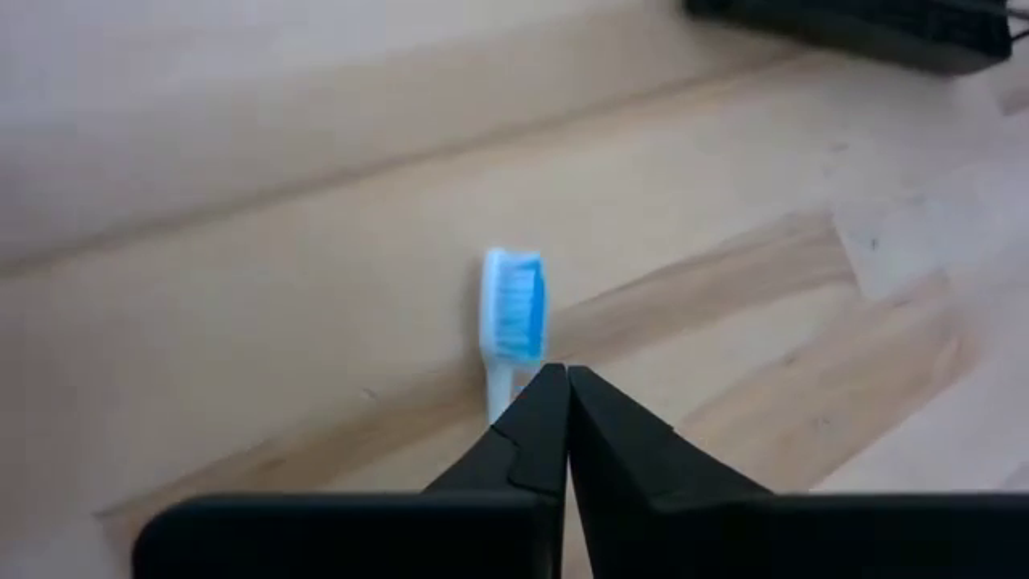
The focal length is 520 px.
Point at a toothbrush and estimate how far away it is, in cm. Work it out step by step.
Location: (512, 327)
Edges: (479, 336), (545, 336)
Span in the image = 545 − 479 = 66 px
True span ≈ 1.8 cm
Distance from the camera = focal length × true span / span in the image = 520 × 1.8 / 66 = 14.2 cm
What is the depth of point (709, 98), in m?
0.179
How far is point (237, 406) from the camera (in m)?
0.120
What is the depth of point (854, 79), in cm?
20.5
